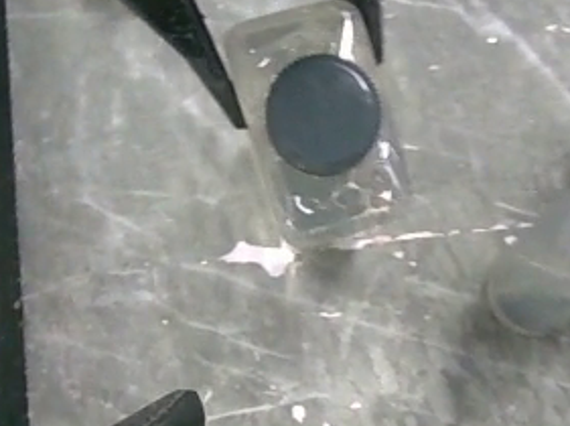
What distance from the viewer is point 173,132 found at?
44.6cm

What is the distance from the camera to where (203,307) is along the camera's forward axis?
0.420 m

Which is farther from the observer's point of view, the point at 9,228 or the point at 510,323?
the point at 9,228

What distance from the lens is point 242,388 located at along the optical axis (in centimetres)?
40.7

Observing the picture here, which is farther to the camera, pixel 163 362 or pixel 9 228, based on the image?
pixel 9 228

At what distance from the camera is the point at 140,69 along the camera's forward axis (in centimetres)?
45.7

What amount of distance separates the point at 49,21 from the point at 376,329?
242 millimetres

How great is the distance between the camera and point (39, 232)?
0.440 m

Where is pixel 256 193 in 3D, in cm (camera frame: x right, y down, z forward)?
(-1.4, -0.9, 43.3)

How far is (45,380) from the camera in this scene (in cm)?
41.9

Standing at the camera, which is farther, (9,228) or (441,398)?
(9,228)

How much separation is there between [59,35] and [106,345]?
170 millimetres

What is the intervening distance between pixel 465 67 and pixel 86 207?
0.705 feet

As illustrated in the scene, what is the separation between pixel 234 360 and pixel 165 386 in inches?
1.45

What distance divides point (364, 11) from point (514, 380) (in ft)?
0.702

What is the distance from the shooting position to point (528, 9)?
0.444 m

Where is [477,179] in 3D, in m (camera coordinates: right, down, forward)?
(0.103, -0.018, 0.422)

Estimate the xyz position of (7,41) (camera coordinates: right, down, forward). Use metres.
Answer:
(-0.145, -0.089, 0.470)

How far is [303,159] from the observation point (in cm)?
24.5

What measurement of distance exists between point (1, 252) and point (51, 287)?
3.8cm

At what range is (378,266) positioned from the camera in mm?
416
